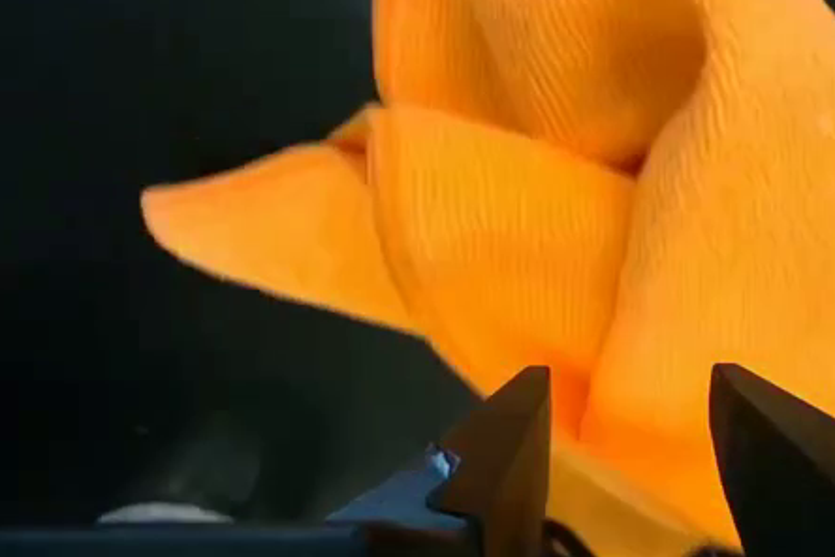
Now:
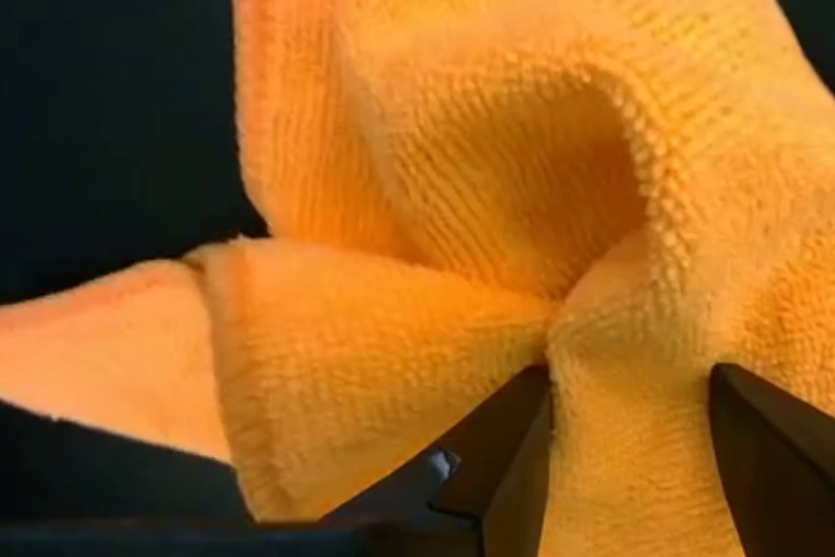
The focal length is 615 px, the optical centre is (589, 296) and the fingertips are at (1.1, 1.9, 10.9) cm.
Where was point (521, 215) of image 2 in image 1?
[604, 95]
